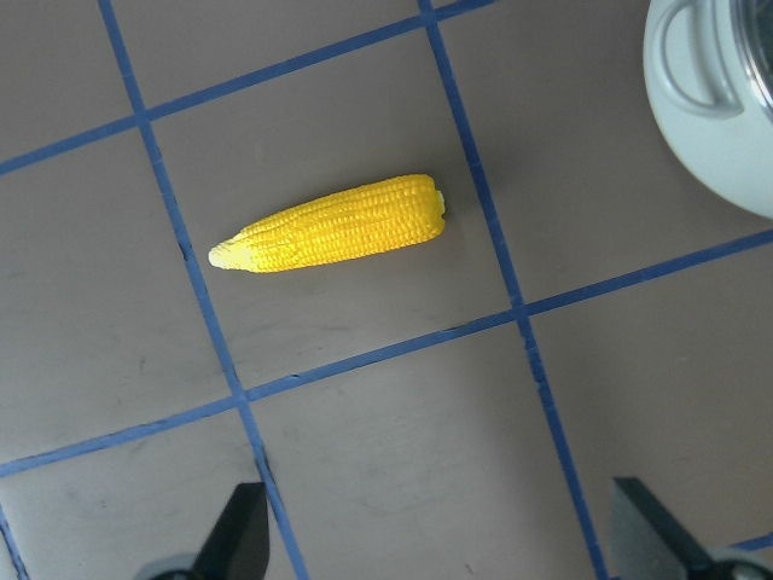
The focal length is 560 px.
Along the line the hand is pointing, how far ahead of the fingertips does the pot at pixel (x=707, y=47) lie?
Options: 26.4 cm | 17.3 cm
17.3 cm
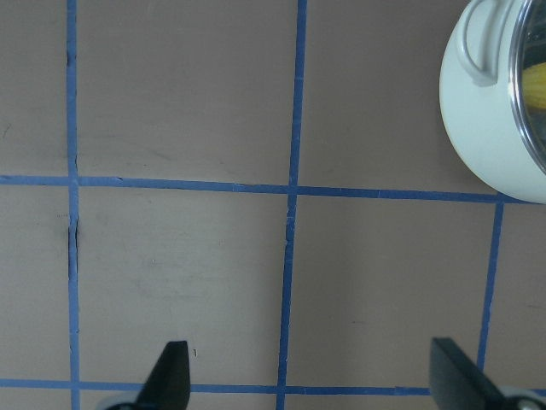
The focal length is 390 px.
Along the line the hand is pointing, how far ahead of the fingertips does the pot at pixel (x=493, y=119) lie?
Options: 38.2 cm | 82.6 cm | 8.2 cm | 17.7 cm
17.7 cm
